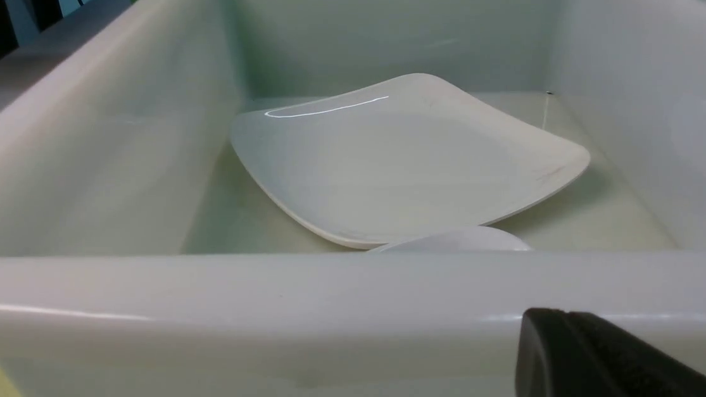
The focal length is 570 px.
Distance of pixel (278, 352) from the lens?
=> Estimated at 14.2 cm.
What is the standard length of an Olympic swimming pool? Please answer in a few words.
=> 50 metres
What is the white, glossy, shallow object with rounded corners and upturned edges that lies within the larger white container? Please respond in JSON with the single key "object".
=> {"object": "plate"}
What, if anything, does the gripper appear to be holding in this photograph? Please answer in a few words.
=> Nothing visible
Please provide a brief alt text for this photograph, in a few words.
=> White dishes inside a glossy white basin
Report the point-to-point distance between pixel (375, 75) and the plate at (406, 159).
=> 15.4 cm
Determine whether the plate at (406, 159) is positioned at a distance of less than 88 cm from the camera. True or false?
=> true
